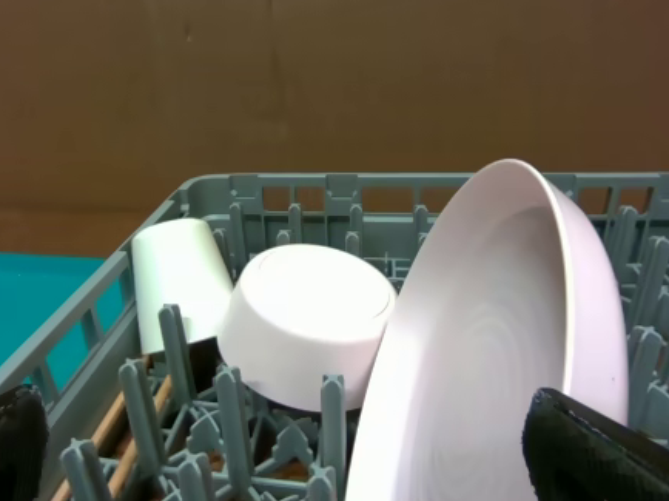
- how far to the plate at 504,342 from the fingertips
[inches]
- Something like 5.9in.
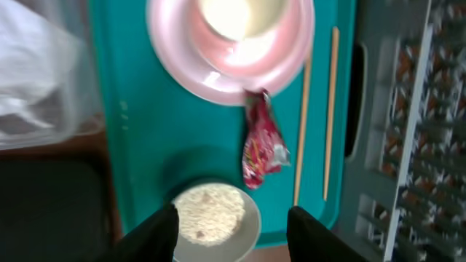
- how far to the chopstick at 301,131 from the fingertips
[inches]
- Something like 9.7in.
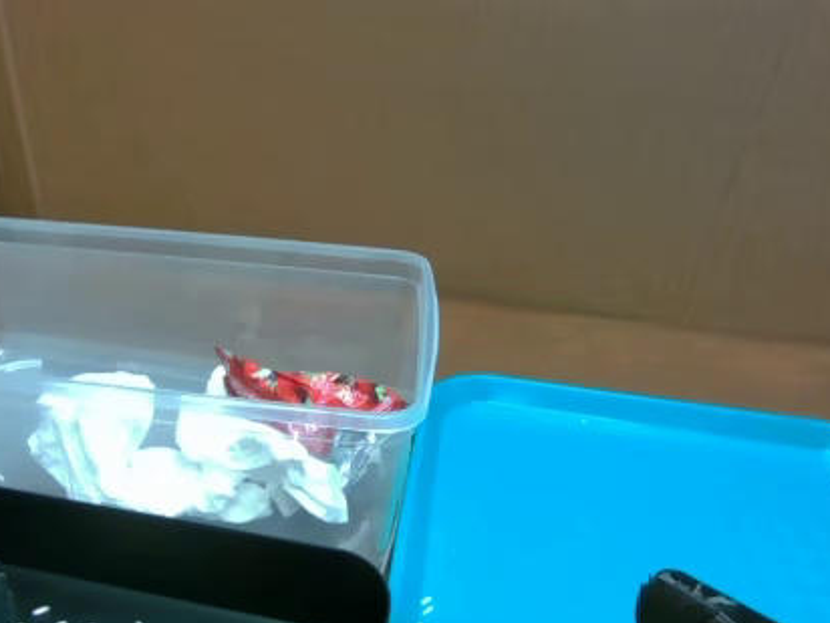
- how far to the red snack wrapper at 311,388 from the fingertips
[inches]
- Something like 9.8in.
